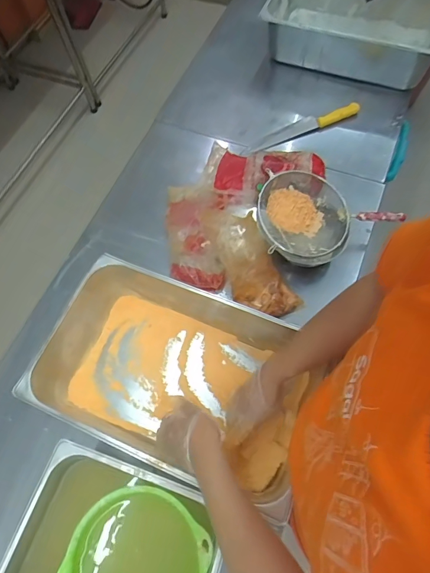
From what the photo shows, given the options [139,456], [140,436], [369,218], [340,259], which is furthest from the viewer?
[340,259]

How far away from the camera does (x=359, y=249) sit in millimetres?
988

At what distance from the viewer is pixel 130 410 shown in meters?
0.824

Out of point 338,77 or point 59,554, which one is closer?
point 59,554

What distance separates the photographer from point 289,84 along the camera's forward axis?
121.7 cm

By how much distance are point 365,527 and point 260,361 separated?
560 millimetres

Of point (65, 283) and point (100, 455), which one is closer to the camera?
point (100, 455)

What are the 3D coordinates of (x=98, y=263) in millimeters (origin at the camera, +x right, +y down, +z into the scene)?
(-253, -51, 839)

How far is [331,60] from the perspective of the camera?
1143 millimetres

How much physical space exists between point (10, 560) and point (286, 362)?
54.5cm

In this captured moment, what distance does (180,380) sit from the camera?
84.7 cm

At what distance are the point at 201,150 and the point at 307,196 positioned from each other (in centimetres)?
36.9

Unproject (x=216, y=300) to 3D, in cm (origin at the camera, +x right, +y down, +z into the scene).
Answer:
(0.3, 2.9, 77.2)

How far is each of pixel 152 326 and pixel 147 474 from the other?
13.50 inches

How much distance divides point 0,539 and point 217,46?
1.358 m

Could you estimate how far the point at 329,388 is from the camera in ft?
1.615

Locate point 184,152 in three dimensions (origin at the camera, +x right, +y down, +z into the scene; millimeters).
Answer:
(-88, -389, 1121)

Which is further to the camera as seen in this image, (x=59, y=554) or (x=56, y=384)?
(x=56, y=384)

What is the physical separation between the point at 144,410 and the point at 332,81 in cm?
110.0

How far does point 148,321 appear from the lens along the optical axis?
2.988 feet

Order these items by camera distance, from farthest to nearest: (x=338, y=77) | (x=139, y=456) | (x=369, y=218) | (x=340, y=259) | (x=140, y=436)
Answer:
(x=338, y=77) > (x=340, y=259) > (x=369, y=218) > (x=140, y=436) > (x=139, y=456)

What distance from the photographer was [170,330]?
0.900 m

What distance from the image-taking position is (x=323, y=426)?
472 mm
